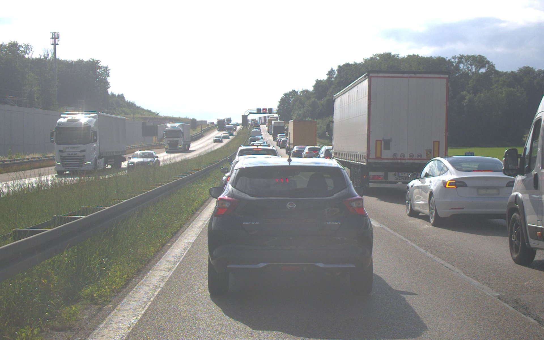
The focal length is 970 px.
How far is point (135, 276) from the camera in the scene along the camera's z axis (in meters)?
11.8

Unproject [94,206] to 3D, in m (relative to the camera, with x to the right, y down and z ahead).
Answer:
(-2.70, 0.60, 14.87)

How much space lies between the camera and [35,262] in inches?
352

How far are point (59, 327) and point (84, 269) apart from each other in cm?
258

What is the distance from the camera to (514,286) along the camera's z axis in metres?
11.2

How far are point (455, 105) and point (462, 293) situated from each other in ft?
67.1

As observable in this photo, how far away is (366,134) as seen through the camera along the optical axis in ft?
110

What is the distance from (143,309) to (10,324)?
186 cm

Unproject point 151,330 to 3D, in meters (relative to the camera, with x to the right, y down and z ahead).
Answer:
(-1.02, 1.40, 8.38)

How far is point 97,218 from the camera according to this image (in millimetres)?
13531

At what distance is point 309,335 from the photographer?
8.14 metres

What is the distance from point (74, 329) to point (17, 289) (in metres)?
0.74

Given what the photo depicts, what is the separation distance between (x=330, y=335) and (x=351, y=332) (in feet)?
0.68

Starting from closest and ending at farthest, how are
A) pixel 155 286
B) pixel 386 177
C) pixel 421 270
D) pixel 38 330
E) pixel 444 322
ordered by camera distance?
pixel 38 330
pixel 444 322
pixel 155 286
pixel 421 270
pixel 386 177

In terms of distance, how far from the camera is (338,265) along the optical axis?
31.7 ft

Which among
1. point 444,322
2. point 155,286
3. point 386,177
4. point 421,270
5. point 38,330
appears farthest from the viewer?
point 386,177

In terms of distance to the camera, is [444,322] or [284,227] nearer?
[444,322]

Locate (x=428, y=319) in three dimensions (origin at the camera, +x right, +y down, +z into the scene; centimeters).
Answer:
(145, 140, 892)

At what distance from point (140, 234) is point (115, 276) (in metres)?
2.70

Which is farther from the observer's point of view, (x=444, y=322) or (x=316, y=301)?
(x=316, y=301)

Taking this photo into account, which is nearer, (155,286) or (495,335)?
(495,335)

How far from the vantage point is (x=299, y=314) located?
922 cm

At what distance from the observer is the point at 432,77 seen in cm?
3051
